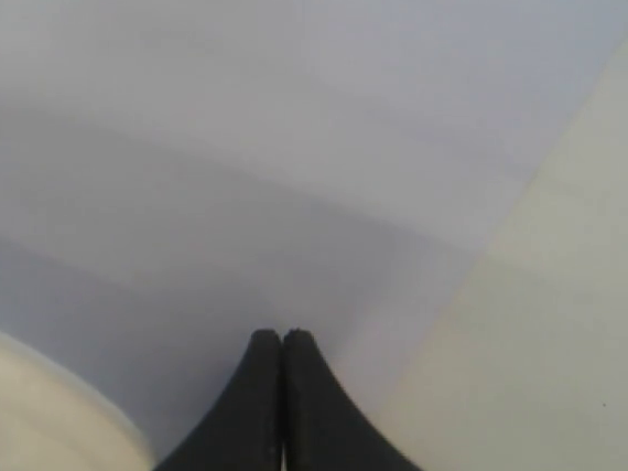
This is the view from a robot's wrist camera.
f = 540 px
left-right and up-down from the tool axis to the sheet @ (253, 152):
0.3 in left; 1.6 in up
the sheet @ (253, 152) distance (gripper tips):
2.2 in
